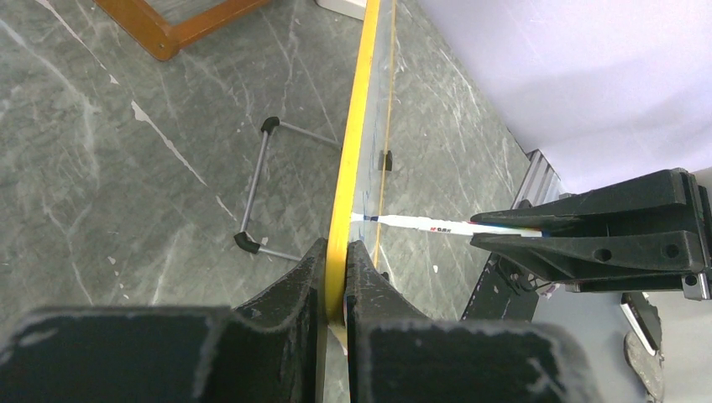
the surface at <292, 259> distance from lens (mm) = 368
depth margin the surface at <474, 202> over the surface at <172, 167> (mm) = 272
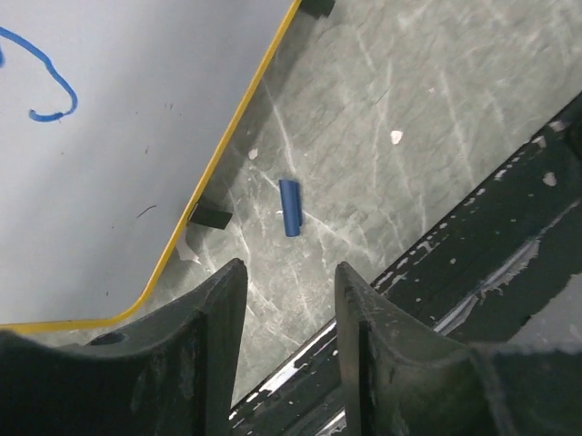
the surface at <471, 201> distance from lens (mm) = 300
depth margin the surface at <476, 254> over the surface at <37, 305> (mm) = 105
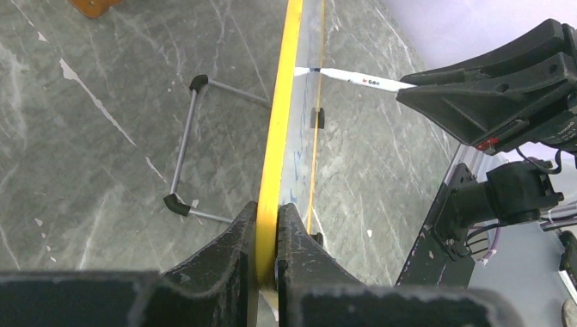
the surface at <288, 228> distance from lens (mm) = 111
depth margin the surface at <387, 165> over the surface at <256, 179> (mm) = 152
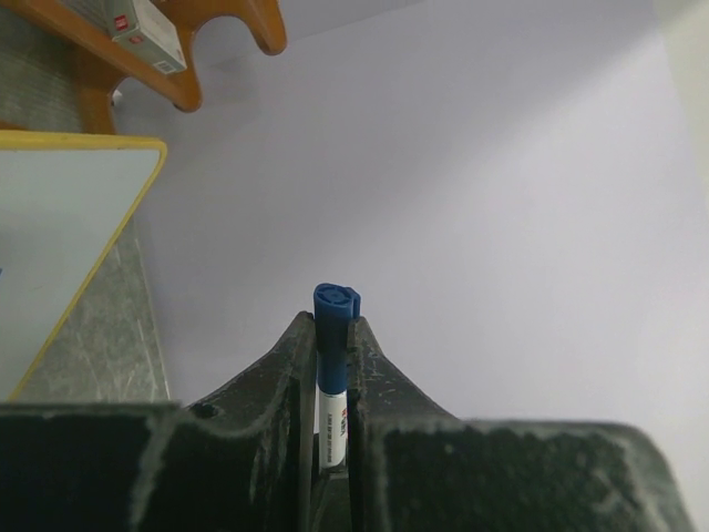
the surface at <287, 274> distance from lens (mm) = 758
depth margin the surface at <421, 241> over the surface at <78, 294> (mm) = 389
